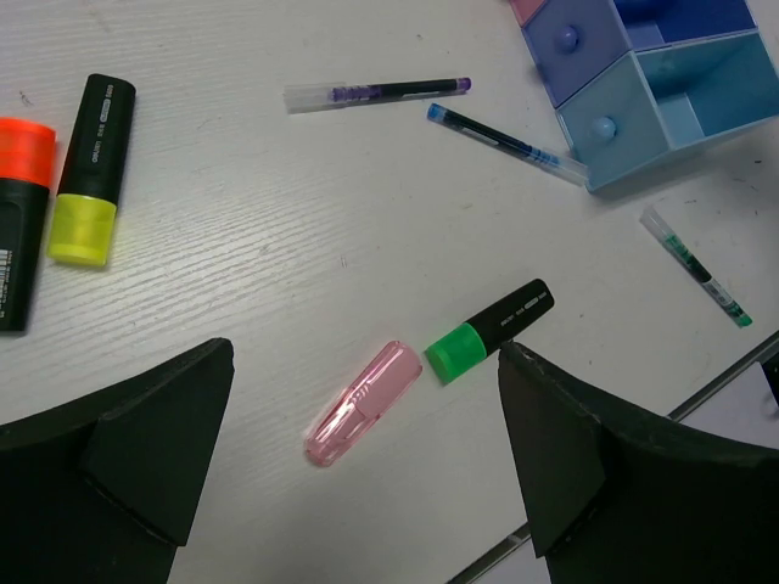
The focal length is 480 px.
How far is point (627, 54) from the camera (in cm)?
32.4
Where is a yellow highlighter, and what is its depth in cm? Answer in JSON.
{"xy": [90, 183], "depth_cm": 24.2}
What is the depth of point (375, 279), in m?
0.30
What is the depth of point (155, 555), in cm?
10.1
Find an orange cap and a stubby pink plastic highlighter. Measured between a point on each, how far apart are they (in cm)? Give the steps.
Orange cap: at (26, 140), depth ~ 23.5 cm
Stubby pink plastic highlighter: at (391, 374), depth ~ 28.6 cm
Gap across the image ~ 22.1 cm
Depth gap = 28.6 - 23.5 = 5.1 cm
Distance = sqrt(gap across the image**2 + depth gap**2) = sqrt(22.1**2 + 5.1**2) = 22.7 cm
